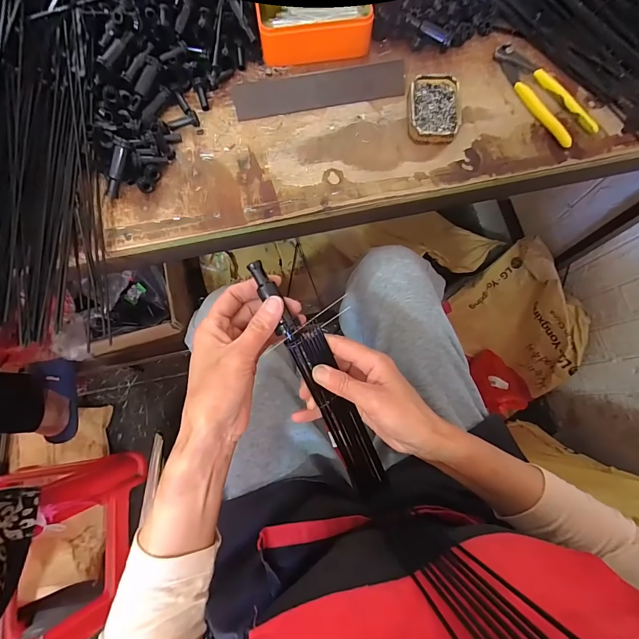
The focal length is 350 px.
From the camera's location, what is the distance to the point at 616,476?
70.1cm

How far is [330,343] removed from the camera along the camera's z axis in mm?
326

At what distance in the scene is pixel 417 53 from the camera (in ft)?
1.535

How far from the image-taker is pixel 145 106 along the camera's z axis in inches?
16.79

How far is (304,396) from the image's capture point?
326 millimetres

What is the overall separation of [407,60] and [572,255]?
0.633 metres

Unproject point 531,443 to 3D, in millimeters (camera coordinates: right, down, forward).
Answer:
(543, 317, 902)

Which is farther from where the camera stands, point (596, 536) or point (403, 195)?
point (403, 195)

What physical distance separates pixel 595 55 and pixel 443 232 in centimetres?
57.7

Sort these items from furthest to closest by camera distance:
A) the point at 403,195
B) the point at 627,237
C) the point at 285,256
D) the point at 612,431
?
the point at 285,256 → the point at 612,431 → the point at 627,237 → the point at 403,195

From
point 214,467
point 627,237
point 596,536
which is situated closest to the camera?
point 214,467

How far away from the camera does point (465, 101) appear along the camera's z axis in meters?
0.450

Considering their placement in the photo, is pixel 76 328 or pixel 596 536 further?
pixel 76 328

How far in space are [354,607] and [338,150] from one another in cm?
45.5

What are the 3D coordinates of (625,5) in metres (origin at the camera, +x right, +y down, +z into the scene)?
(0.377, -0.386, 0.432)

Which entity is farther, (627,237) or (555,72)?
(627,237)

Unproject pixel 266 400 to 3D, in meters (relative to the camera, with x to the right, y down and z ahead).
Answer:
(-0.065, 0.100, 0.435)

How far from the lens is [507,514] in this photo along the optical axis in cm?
34.6

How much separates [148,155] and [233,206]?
0.121 m

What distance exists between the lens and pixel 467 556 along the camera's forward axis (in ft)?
0.781

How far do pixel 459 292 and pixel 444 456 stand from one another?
2.337 ft

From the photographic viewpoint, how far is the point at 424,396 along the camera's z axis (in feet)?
1.444

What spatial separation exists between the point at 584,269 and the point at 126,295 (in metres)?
1.128
